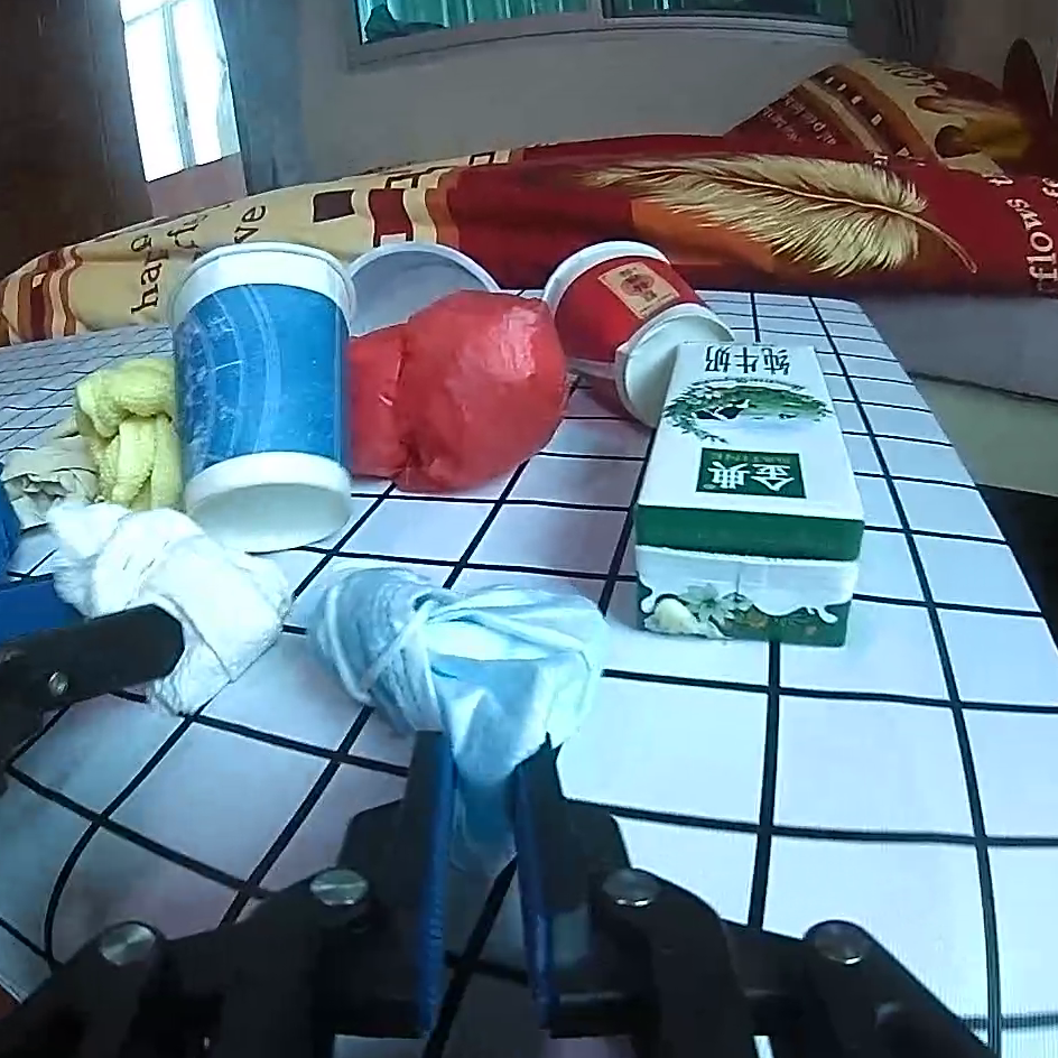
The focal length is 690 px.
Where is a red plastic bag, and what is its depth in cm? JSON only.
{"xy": [457, 391], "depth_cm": 21.8}
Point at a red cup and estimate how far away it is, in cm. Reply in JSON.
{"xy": [620, 300], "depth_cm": 26.1}
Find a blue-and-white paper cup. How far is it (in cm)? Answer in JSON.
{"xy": [258, 316], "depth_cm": 19.0}
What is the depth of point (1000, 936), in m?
0.082
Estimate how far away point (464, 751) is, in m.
0.115
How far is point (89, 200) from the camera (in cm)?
210.8
